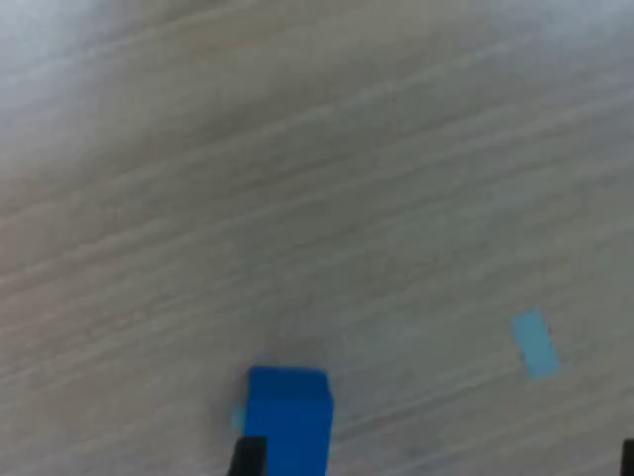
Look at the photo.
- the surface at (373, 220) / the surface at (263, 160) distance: 40 mm
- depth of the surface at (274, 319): 196 mm
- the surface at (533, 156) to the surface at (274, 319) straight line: 98 mm
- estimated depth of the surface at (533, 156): 194 mm
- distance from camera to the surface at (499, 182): 194 mm
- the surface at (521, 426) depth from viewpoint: 209 mm
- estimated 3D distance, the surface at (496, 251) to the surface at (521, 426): 62 mm
